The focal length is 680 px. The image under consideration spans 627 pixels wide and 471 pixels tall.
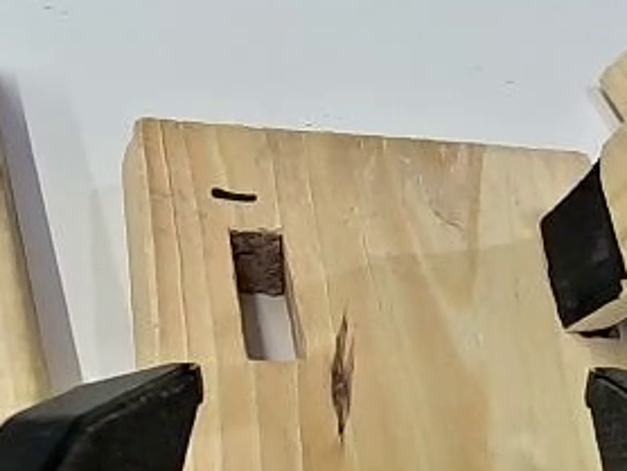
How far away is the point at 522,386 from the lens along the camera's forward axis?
162 mm

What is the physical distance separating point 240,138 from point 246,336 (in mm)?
55

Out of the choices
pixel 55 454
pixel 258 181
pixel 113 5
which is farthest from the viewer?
pixel 113 5

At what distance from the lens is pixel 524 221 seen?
0.195 m

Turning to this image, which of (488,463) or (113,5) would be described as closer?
(488,463)

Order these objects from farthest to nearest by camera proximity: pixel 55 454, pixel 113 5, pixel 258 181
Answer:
1. pixel 113 5
2. pixel 258 181
3. pixel 55 454

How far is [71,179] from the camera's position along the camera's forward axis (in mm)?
199

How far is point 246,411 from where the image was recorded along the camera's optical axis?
0.478ft

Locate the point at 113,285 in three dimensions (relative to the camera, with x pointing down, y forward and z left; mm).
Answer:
(13, 183, 50)

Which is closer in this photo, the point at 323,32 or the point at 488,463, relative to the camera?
the point at 488,463

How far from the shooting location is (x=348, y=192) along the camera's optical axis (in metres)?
0.185

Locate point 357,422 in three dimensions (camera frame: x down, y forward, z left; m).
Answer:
(0.042, 0.148, -0.009)

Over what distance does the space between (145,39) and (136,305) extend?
4.11 inches

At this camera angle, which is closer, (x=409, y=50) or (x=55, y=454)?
(x=55, y=454)

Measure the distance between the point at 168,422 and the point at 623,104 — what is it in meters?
0.243

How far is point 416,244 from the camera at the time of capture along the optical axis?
18.0 centimetres

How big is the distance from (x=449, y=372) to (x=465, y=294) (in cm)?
2.4

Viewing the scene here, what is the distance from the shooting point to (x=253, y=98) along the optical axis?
0.767 ft

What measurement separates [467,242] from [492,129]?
8.3 cm

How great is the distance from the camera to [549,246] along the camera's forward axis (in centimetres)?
18.8

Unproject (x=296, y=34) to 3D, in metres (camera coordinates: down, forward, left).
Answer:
(-0.070, 0.257, 0.005)

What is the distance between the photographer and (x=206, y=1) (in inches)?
10.04

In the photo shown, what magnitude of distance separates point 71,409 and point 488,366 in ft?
0.369
